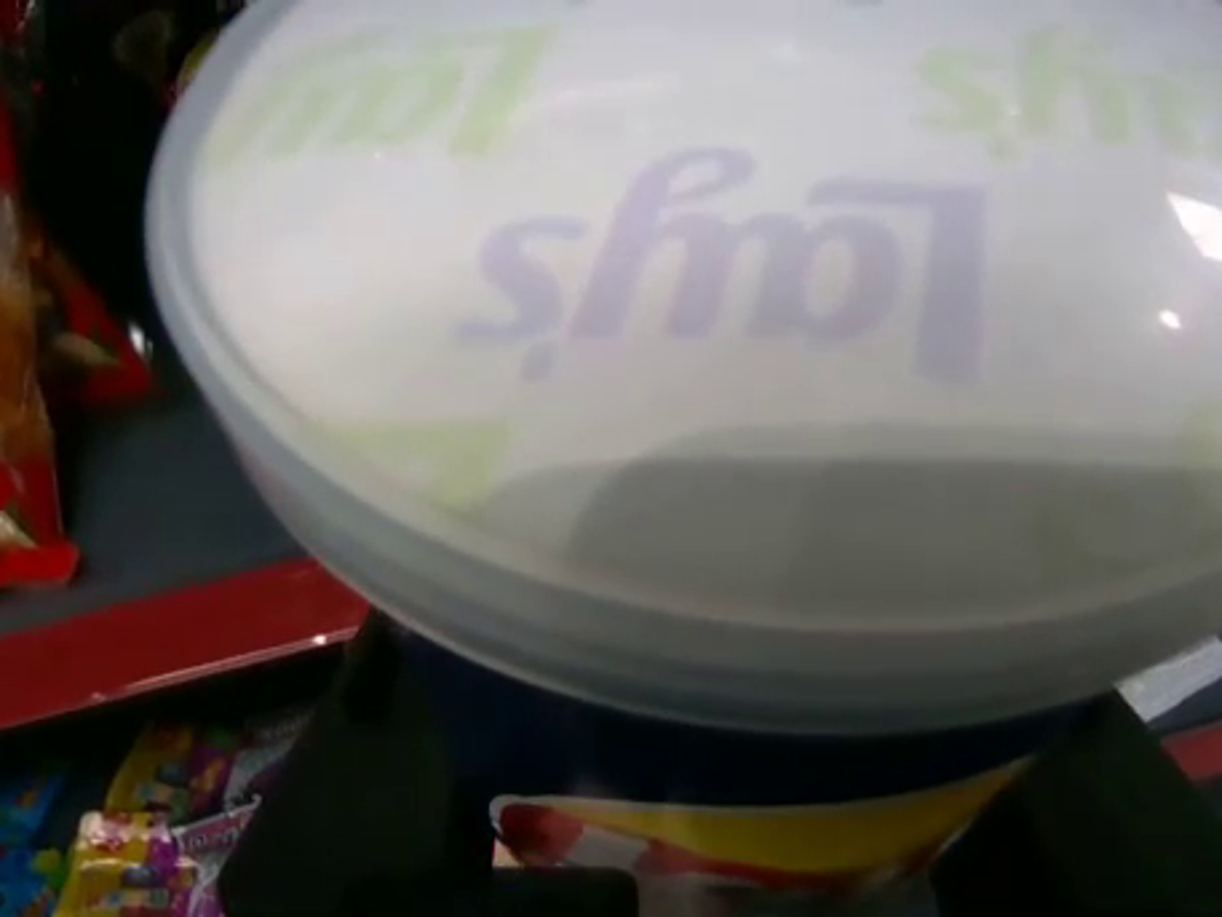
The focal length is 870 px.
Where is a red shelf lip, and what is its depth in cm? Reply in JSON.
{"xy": [241, 618], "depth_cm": 36.2}
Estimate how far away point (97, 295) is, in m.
0.50
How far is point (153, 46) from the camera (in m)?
0.46
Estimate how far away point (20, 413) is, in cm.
41.1
